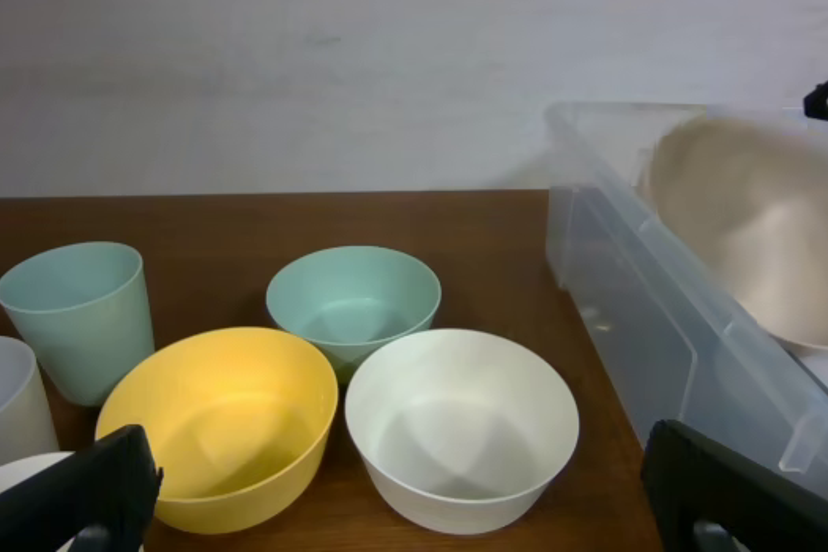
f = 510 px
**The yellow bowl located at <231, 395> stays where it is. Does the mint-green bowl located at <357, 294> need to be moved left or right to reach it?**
Left

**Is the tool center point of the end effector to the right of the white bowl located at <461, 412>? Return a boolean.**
False

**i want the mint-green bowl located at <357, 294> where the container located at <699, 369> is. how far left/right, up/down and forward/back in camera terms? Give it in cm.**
17 cm right, then 2 cm down, then 19 cm back

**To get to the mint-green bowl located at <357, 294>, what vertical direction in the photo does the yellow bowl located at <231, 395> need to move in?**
Up

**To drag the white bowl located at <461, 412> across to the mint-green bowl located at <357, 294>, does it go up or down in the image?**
Up

